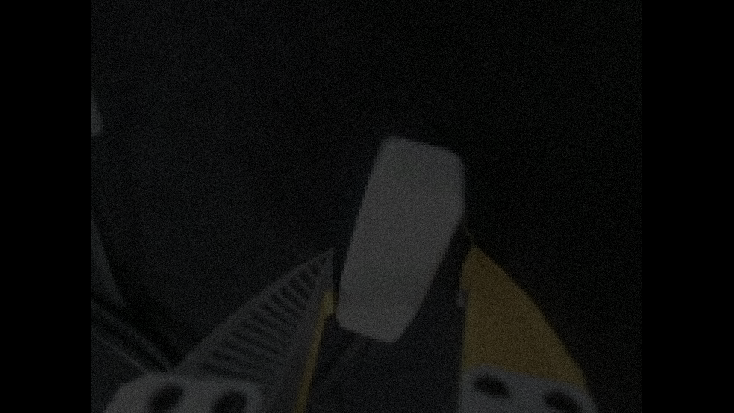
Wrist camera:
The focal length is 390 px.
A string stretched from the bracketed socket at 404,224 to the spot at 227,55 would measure 8 centimeters.
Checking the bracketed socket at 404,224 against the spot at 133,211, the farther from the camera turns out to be the spot at 133,211.
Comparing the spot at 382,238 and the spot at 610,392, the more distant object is the spot at 610,392.
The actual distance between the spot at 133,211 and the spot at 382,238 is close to 9 centimeters.
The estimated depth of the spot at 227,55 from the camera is 12 centimeters.
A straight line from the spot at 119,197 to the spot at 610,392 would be 18 centimeters long.
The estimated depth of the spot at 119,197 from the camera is 14 centimeters.
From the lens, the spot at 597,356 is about 13 centimeters away.
